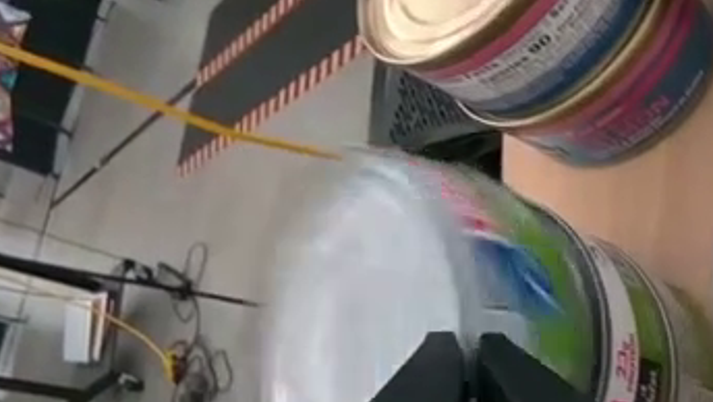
[INFO] camera-nearest of the spot at (245, 224) and the spot at (595, 179): the spot at (595, 179)
[INFO] depth to the spot at (566, 137): 20 cm
[INFO] estimated depth of the spot at (38, 30): 509 cm
[INFO] camera-to-spot at (226, 50) distance: 312 cm
